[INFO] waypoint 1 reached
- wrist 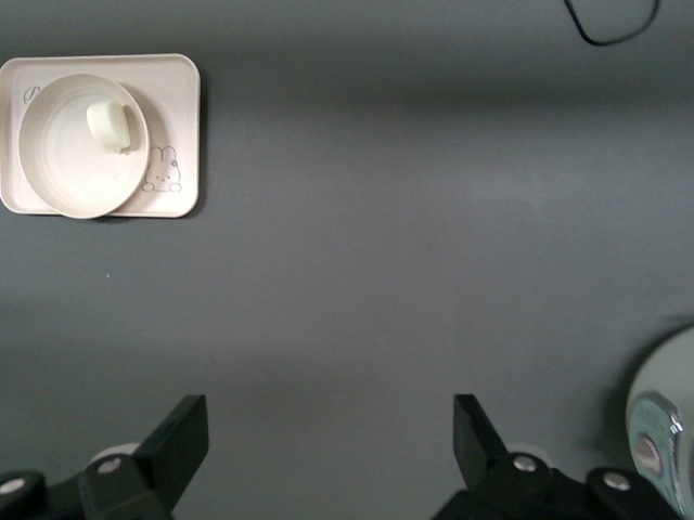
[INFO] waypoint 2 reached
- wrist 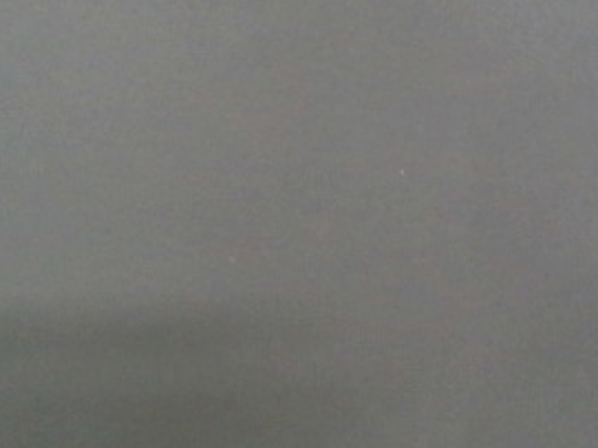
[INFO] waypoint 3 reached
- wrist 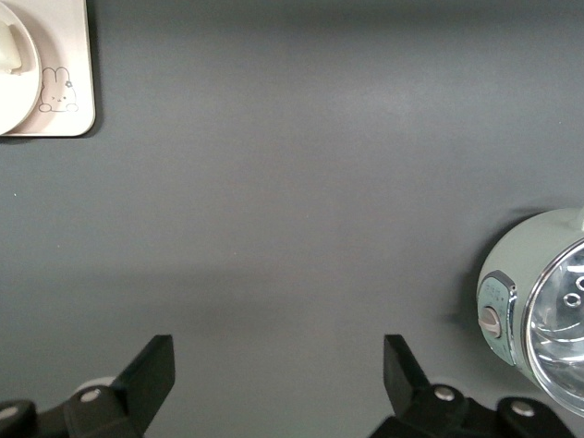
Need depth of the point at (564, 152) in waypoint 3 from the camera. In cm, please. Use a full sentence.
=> From where the picture was taken, the point at (564, 152) in waypoint 3 is about 49.5 cm away.
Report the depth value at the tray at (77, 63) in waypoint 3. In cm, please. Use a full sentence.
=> The distance from the camera to the tray at (77, 63) in waypoint 3 is 51.5 cm.
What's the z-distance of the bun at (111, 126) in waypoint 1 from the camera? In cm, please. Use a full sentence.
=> Looking through the camera, the bun at (111, 126) in waypoint 1 is about 55.1 cm away.
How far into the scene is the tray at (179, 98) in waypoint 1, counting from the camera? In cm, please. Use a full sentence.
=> Along the camera's viewing axis, the tray at (179, 98) in waypoint 1 is 57.6 cm out.
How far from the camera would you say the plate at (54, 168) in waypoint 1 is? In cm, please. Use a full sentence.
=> Measured from the camera, the plate at (54, 168) in waypoint 1 is 60.7 cm away.
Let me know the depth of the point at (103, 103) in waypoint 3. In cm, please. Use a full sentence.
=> The point at (103, 103) in waypoint 3 appears at a camera distance of 52.3 cm.
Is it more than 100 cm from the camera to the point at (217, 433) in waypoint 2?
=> No
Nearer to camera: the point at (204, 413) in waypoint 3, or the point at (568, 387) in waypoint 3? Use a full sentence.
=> Of the point at (204, 413) in waypoint 3 and the point at (568, 387) in waypoint 3, the camera is closer to the point at (568, 387) in waypoint 3.
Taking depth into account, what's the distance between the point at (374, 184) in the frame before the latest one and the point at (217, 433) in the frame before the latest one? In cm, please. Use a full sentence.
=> From the point at (374, 184) in the frame before the latest one to the point at (217, 433) in the frame before the latest one it is 20.0 cm.
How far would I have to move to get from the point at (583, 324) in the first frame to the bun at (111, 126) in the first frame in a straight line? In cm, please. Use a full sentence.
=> The actual distance between the point at (583, 324) in the first frame and the bun at (111, 126) in the first frame is close to 66.2 cm.
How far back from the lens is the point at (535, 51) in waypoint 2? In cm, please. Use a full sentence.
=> The z-distance from the camera to the point at (535, 51) in waypoint 2 is 51.0 cm.
